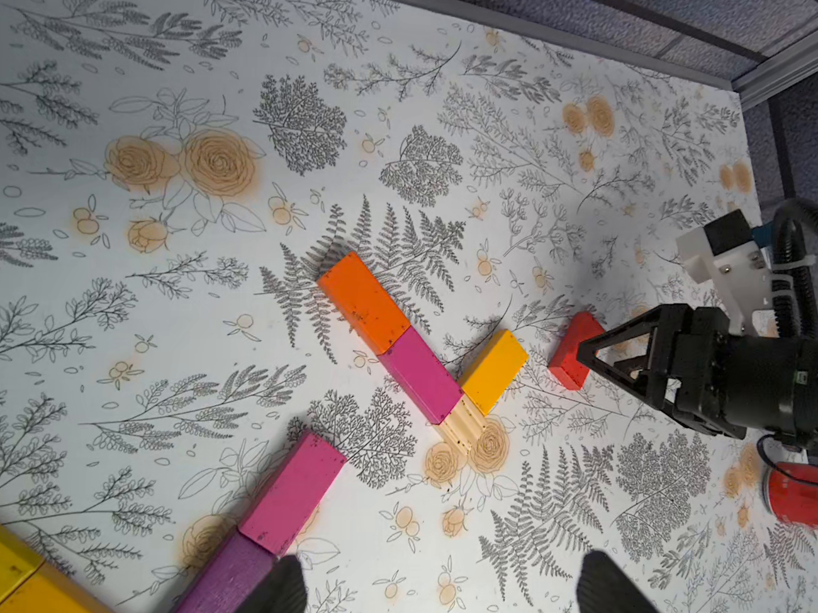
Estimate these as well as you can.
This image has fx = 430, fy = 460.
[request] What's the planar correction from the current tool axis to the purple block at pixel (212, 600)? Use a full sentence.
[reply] To line the gripper up with the purple block at pixel (212, 600) in its own frame, it should move 0.115 meters left and 0.125 meters down.
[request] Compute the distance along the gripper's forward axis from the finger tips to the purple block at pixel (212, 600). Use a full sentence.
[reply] Only counting the approach direction, the purple block at pixel (212, 600) is forward of the fingertip plane by 0.073 meters.
